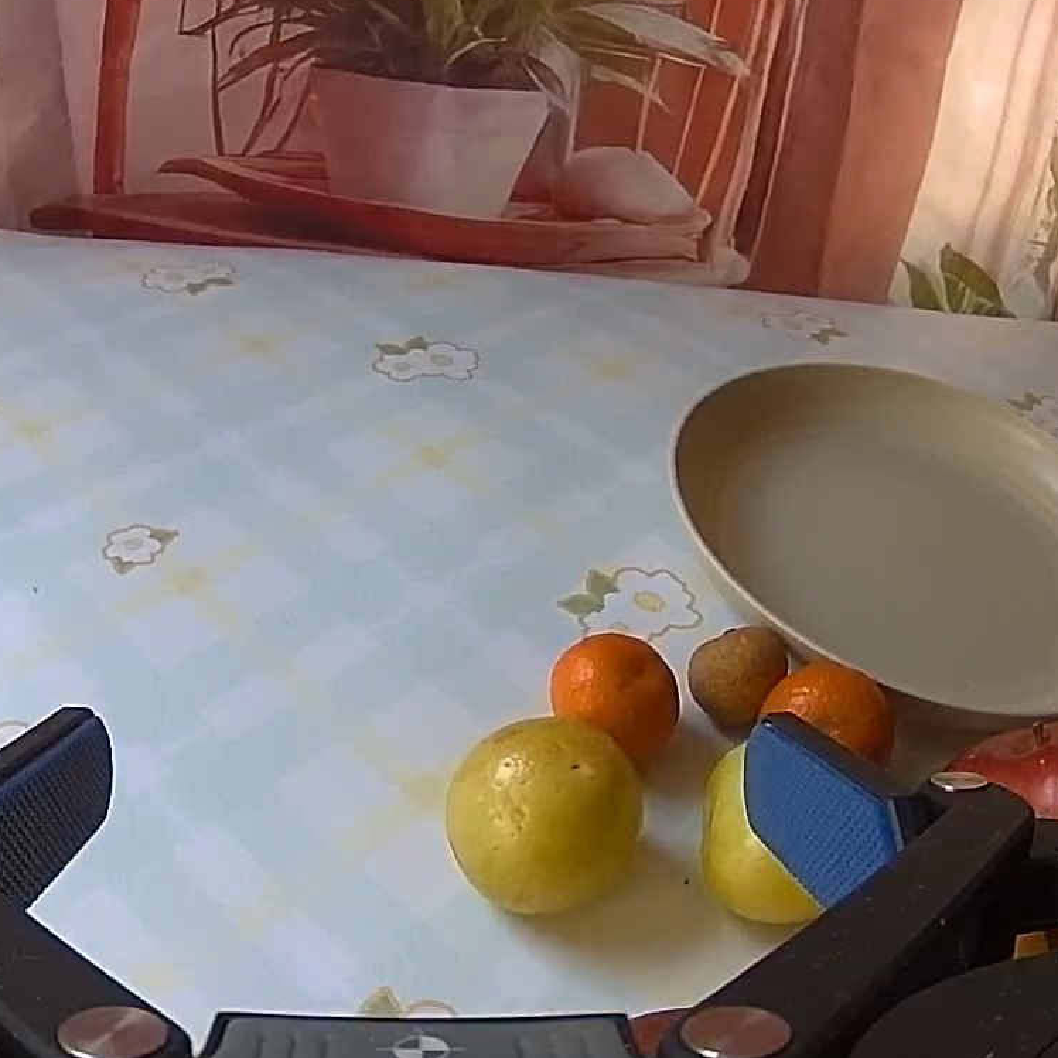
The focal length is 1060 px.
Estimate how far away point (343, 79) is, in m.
0.59
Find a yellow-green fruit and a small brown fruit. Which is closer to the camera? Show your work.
Yellow-green fruit: pixel (542, 808), depth ≈ 22.0 cm
Small brown fruit: pixel (730, 673), depth ≈ 28.2 cm
Comparison: 22.0 < 28.2
Answer: yellow-green fruit
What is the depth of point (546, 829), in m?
0.22
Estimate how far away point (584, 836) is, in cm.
22.0
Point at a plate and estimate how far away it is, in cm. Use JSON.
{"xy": [904, 526], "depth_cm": 36.7}
